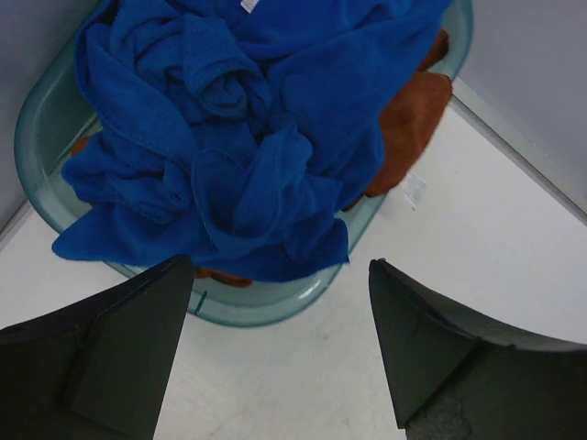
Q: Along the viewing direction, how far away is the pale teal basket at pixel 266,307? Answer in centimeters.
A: 27.5
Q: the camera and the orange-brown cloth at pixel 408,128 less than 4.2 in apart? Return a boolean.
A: false
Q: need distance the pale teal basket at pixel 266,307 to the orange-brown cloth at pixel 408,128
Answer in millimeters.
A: 171
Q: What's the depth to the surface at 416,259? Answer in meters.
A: 0.390
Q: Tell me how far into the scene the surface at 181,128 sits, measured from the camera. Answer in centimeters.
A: 22.9
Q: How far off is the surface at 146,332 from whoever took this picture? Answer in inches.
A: 4.1
